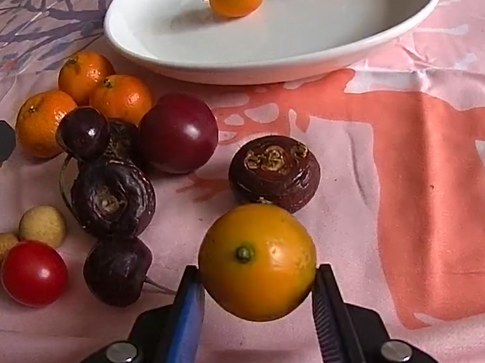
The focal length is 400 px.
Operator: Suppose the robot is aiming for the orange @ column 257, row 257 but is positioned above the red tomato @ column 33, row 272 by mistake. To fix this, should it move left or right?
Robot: right
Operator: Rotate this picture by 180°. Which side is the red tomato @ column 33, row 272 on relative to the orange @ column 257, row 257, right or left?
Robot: right
